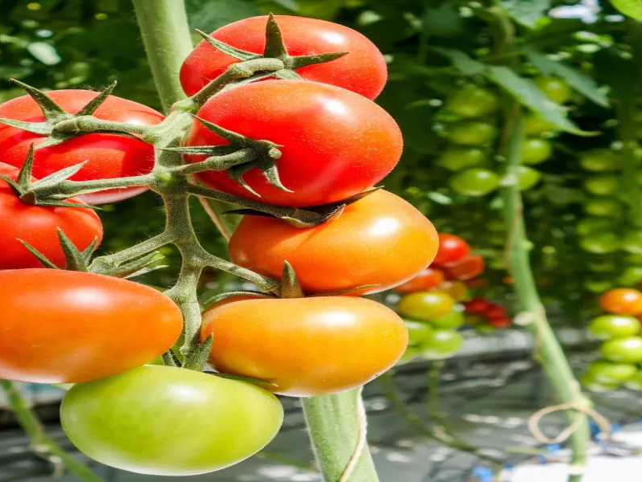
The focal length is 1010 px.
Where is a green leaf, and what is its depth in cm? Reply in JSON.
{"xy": [532, 98], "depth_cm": 114.6}
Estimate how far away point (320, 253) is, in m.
0.61
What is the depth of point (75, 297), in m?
0.53
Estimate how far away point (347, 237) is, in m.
0.61
